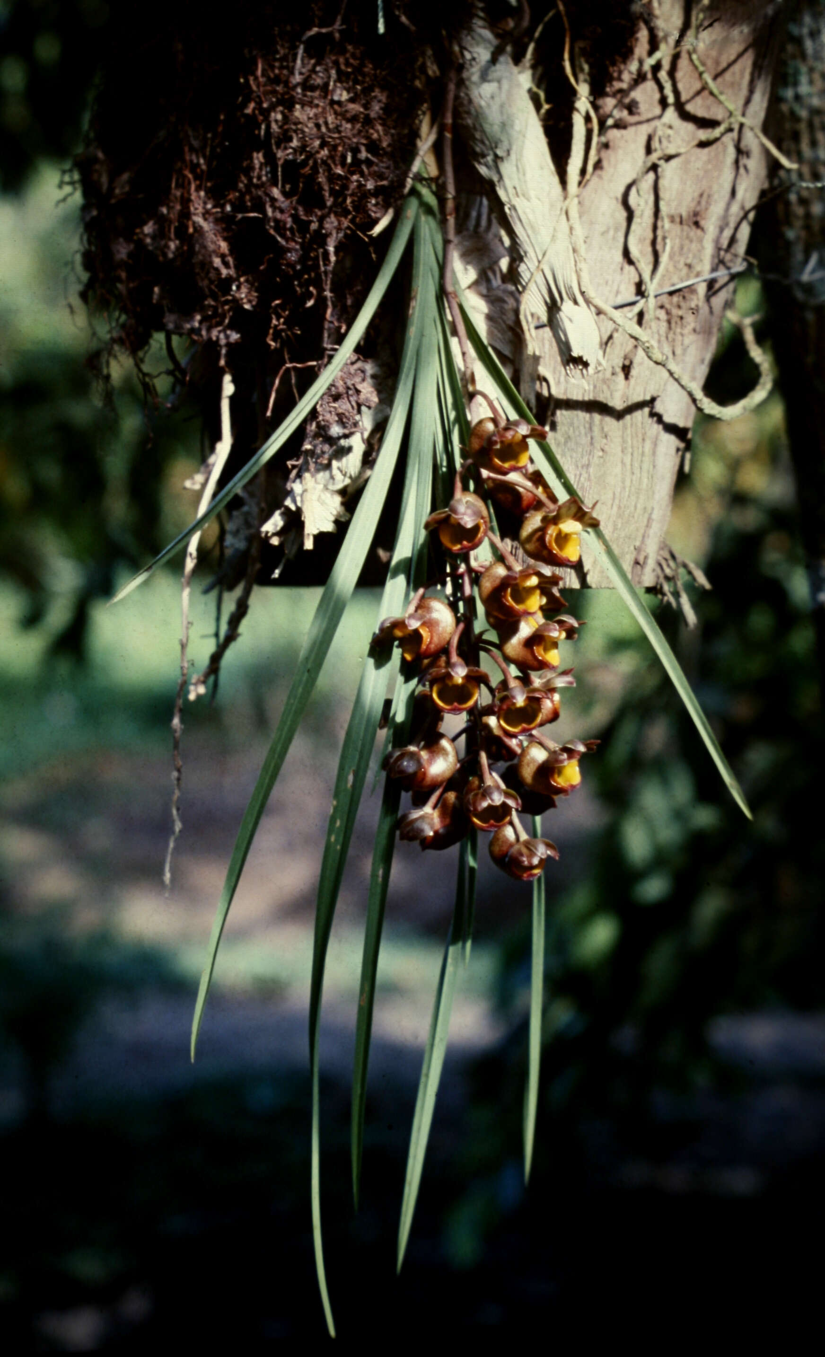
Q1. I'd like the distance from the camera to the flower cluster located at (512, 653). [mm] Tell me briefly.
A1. The flower cluster located at (512, 653) is at a depth of 493 mm.

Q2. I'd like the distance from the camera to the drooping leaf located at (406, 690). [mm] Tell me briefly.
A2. The drooping leaf located at (406, 690) is at a depth of 511 mm.

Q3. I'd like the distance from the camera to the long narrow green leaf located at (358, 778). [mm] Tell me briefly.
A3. The long narrow green leaf located at (358, 778) is at a depth of 501 mm.

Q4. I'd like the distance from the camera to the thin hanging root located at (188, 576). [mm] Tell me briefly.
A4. The thin hanging root located at (188, 576) is at a depth of 577 mm.

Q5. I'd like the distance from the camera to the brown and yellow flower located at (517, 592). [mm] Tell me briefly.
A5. The brown and yellow flower located at (517, 592) is at a depth of 486 mm.

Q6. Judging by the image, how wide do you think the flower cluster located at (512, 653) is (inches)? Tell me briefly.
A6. The width of the flower cluster located at (512, 653) is 2.6 in.

